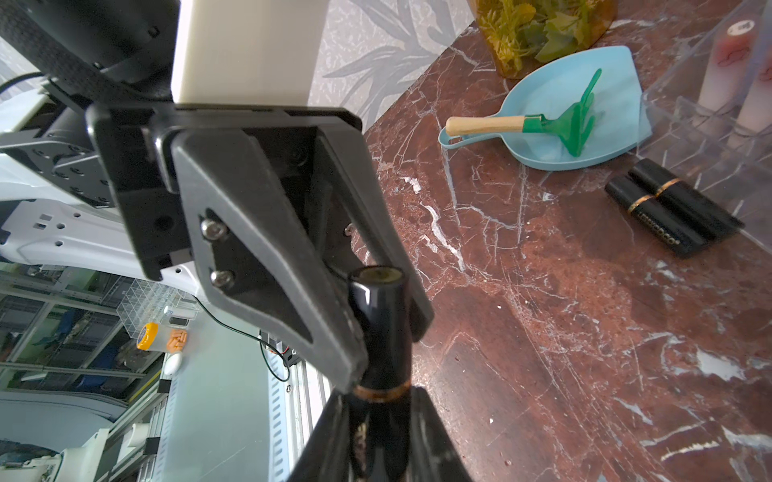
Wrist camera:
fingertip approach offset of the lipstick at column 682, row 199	14.3 cm
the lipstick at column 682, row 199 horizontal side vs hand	right
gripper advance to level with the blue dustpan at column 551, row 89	32.3 cm
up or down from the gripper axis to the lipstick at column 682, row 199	up
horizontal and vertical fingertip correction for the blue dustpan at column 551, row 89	right by 21.5 cm and up by 9.7 cm
